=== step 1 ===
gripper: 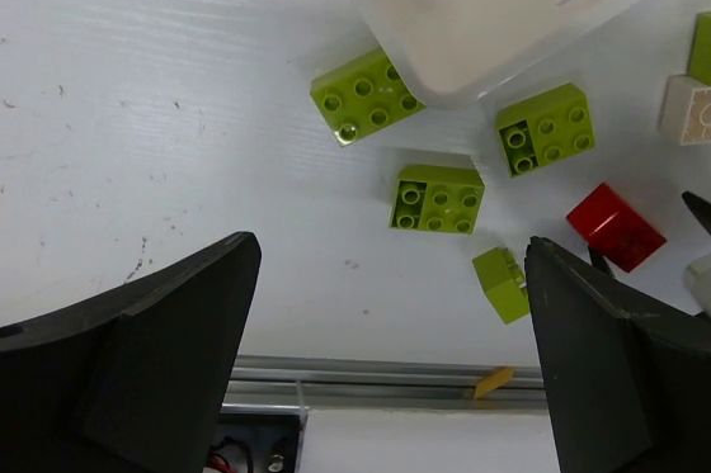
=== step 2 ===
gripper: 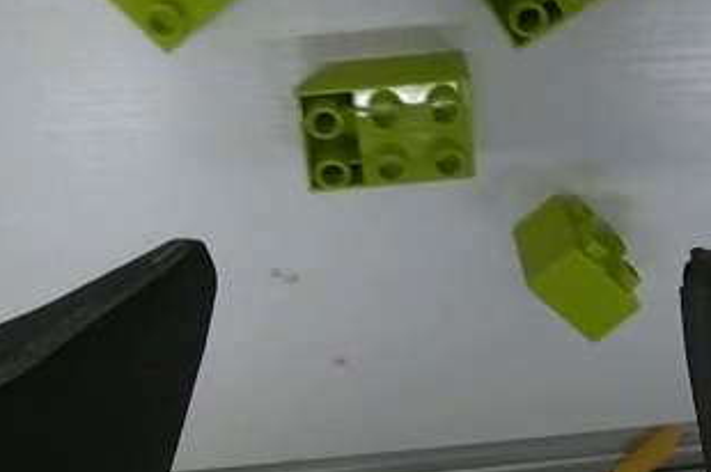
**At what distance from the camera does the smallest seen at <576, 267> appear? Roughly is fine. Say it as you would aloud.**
Twenty-six centimetres.

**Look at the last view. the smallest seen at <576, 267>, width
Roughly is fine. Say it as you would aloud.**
Four centimetres.

